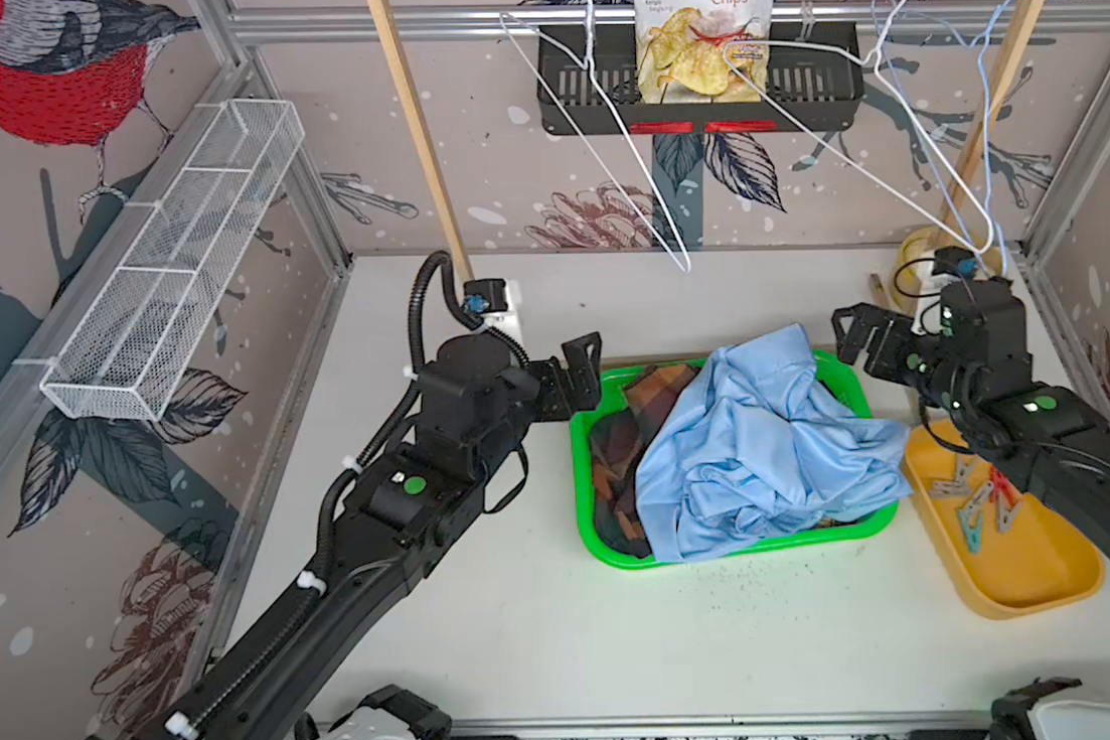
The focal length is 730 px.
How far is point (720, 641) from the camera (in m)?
0.86
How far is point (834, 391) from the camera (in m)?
0.96
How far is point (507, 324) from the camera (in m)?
0.67
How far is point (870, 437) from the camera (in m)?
0.88
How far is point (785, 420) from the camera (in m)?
0.88
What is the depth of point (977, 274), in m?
0.71
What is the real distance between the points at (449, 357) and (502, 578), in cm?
44.2
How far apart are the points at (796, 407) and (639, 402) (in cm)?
19.3
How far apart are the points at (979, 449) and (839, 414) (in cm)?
32.6
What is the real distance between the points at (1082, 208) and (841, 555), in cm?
69.8
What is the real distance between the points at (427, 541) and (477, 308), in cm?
20.9
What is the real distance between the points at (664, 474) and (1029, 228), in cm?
81.7
